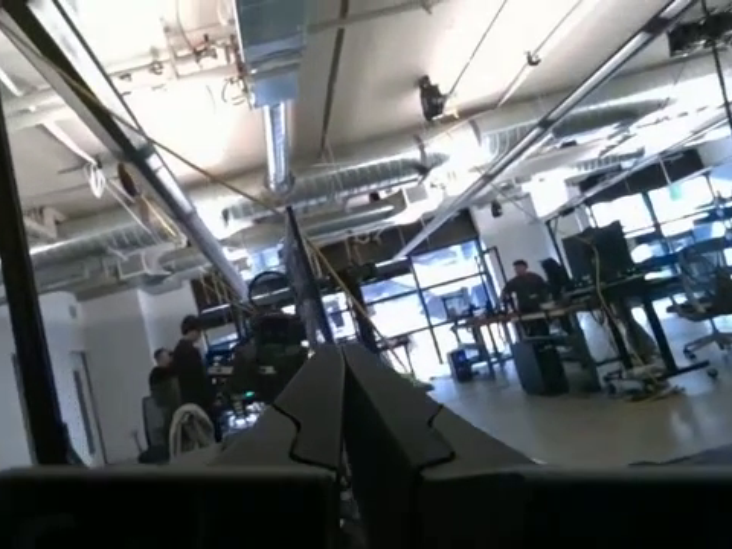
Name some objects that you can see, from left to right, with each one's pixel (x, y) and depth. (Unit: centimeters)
- coiled white cable: [191, 429], 225.6 cm
- silver air duct: [272, 34], 261.8 cm
- silver air duct: [319, 226], 566.6 cm
- silver air duct: [337, 185], 508.6 cm
- black ceiling spotlight: [432, 101], 425.6 cm
- black computer monitor: [558, 278], 497.5 cm
- black computer monitor: [604, 253], 455.4 cm
- black standing desk: [621, 295], 447.4 cm

